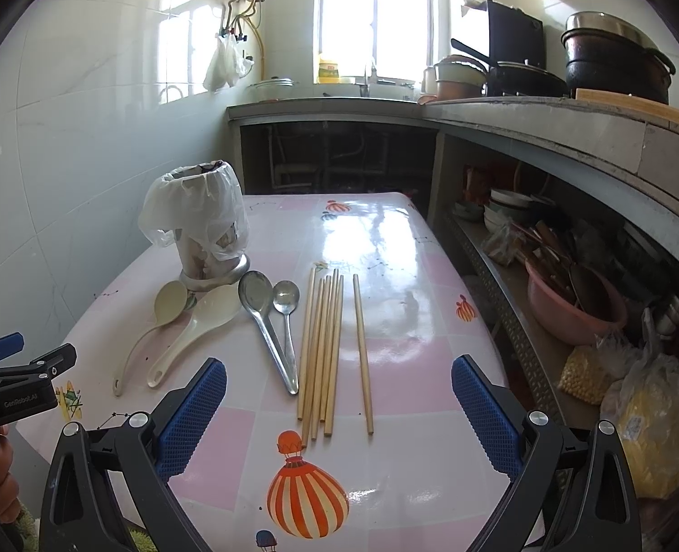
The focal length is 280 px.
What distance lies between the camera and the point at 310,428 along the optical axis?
0.679ft

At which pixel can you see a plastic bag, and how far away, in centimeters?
(225,64), 93.2 centimeters

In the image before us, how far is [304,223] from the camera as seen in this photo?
22.29 inches

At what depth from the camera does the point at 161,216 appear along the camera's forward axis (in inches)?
11.51

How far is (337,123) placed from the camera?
124.6 centimetres

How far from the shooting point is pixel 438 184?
3.399ft

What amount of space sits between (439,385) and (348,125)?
4.437 ft

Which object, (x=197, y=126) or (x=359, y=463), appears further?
(x=197, y=126)

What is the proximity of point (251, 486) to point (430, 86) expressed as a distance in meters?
1.70

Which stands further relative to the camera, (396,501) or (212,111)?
(212,111)

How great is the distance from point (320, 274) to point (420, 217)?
0.33 metres

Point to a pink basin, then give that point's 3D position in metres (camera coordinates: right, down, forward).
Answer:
(575, 306), at (0.440, 0.051, 0.377)

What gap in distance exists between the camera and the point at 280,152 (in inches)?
66.23

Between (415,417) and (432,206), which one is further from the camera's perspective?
(432,206)

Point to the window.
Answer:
(374, 30)

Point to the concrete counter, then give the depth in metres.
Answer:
(537,119), 0.280 metres

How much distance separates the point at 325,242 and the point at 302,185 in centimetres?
140.8

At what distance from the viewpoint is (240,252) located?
37.8 centimetres

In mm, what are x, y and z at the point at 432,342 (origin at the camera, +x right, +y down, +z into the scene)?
(103, 73, 289)

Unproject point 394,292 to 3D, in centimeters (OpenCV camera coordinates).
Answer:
(7.3, 2.2, 36.7)

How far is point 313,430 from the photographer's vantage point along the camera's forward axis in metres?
0.20
